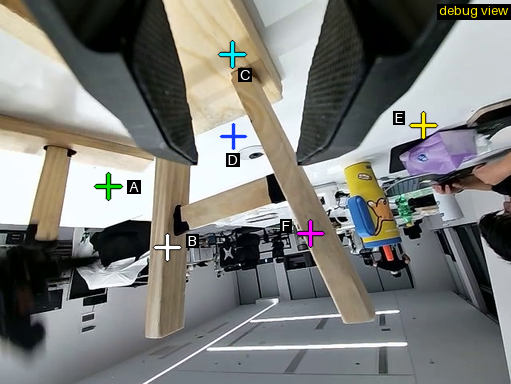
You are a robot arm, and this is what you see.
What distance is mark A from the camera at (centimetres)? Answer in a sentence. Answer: The camera sees mark A at a depth of 48.4cm.
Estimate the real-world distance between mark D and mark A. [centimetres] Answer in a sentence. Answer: Measured in 3D, the distance from mark D to mark A is 29.0cm.
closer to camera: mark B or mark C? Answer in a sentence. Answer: Of mark C and mark B, the one nearer the lens is mark C.
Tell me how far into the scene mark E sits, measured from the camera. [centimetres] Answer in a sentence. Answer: From the lens, mark E is about 47.0cm away.
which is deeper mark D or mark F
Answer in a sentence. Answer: Between mark D and mark F, the one lying at greater depth is mark D.
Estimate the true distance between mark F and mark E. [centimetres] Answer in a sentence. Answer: Measured in 3D, the distance from mark F to mark E is 44.0cm.
